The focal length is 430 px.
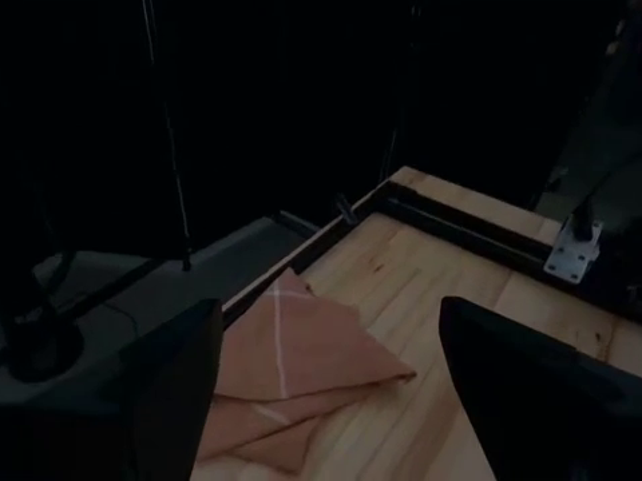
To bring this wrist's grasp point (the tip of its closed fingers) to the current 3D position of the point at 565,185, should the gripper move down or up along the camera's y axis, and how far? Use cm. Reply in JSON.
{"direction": "up", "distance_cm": 33.0}

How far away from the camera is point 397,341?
0.559m

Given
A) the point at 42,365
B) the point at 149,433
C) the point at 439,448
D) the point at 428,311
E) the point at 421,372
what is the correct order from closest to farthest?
the point at 149,433 → the point at 439,448 → the point at 421,372 → the point at 428,311 → the point at 42,365

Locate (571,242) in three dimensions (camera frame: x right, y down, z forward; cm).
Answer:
(41.0, 0.3, 73.4)

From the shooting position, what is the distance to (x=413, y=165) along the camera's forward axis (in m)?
1.530

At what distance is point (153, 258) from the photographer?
1.847m

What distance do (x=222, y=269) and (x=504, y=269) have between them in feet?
4.500

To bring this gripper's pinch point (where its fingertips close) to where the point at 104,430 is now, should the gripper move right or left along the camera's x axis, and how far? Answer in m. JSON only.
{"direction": "left", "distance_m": 0.029}

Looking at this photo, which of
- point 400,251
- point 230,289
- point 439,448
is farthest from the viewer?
point 230,289

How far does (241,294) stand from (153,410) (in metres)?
0.533

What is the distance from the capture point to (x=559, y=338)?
583 millimetres

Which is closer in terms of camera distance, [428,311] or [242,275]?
[428,311]

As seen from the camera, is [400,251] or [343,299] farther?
[400,251]

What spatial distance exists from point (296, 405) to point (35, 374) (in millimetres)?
1314

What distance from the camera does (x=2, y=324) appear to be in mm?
1308

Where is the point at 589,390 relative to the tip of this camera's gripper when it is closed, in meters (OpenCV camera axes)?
(0.036, 0.002, -0.046)

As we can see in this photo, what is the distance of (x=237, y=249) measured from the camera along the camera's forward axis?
196.8cm

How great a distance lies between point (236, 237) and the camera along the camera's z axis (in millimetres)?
2021

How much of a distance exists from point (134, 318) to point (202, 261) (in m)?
0.396

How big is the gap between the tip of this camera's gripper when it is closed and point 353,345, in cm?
41.3

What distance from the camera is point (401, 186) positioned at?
83.3cm

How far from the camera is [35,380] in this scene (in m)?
1.357

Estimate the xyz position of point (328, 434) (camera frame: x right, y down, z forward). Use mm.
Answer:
(7, 204, 453)

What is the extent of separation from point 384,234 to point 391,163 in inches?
35.29

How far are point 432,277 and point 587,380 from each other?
1.986 ft

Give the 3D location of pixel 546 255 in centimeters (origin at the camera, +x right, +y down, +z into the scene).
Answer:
(35.8, 2.5, 71.1)

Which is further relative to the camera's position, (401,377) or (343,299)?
(343,299)
